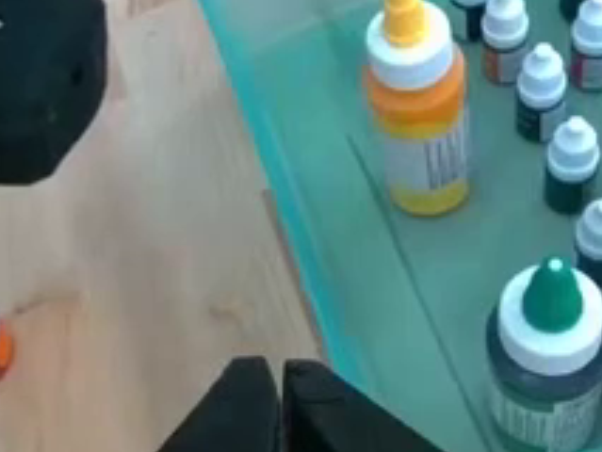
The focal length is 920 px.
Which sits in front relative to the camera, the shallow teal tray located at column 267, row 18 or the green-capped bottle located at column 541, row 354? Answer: green-capped bottle
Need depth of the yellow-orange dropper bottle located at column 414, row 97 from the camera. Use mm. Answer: 316
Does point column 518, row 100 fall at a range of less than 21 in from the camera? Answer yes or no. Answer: yes
